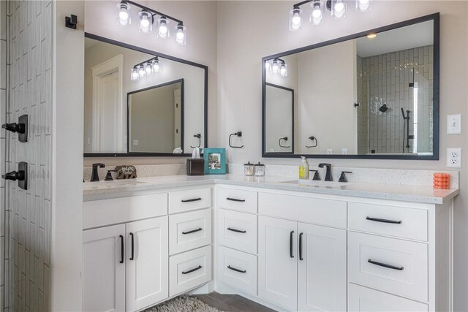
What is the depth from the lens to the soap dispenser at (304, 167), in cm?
230.1
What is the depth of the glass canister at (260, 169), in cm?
256.2
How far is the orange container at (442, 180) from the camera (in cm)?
171.2
